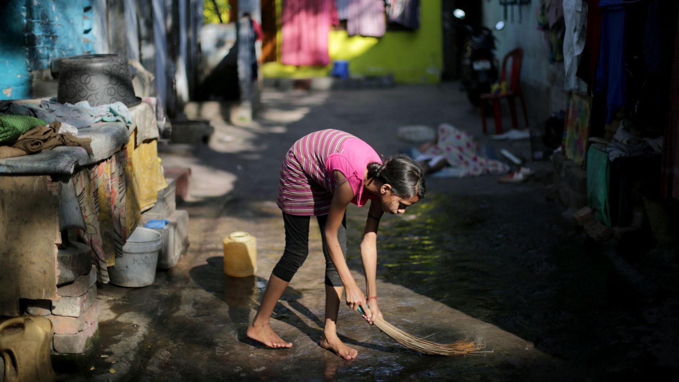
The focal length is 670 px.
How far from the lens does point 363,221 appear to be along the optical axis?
610 centimetres

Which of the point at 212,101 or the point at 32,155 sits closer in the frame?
the point at 32,155

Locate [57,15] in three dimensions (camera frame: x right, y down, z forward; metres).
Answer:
(-2.37, -1.48, 5.64)

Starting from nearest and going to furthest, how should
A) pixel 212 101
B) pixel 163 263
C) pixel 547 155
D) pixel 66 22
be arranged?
1. pixel 163 263
2. pixel 66 22
3. pixel 547 155
4. pixel 212 101

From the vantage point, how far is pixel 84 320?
3.32 metres

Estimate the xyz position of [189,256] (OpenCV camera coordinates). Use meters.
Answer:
(-1.15, 0.50, 5.15)

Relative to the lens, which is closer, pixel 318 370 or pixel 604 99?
pixel 318 370

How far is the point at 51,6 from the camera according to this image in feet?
18.3

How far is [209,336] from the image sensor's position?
3.79 meters

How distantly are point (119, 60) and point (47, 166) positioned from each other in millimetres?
1597

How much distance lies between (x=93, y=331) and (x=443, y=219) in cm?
349

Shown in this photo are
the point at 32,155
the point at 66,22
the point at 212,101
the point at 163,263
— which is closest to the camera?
the point at 32,155

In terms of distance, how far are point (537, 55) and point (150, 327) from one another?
26.5 ft

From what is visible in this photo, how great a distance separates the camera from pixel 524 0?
10.9 m

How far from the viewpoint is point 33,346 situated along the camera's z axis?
10.0 ft

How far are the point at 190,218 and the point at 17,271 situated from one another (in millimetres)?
3033

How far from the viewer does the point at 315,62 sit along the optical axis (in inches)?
644

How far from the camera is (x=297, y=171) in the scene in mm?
3373

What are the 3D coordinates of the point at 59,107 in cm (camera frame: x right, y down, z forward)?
(-169, -50, 404)

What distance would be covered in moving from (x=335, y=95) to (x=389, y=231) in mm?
9522

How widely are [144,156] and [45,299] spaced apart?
5.79 feet

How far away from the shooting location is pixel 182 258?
510cm

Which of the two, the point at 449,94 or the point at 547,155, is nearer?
the point at 547,155
